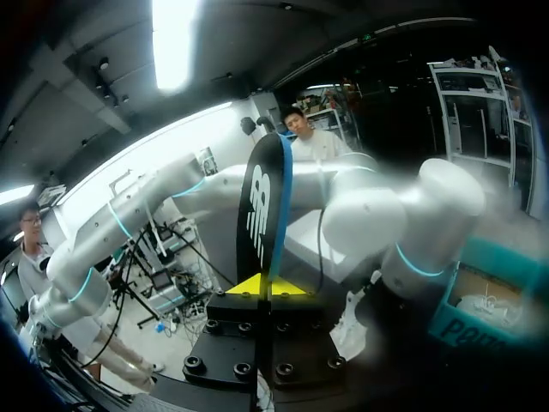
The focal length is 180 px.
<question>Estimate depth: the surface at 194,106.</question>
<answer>approx. 399.7 centimeters</answer>
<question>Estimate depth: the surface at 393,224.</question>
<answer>approx. 15.8 centimeters</answer>
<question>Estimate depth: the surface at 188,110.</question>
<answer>approx. 395.5 centimeters</answer>
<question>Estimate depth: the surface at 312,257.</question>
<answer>approx. 68.2 centimeters</answer>
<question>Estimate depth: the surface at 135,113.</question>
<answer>approx. 324.7 centimeters</answer>
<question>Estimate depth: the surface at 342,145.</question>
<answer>approx. 143.0 centimeters</answer>
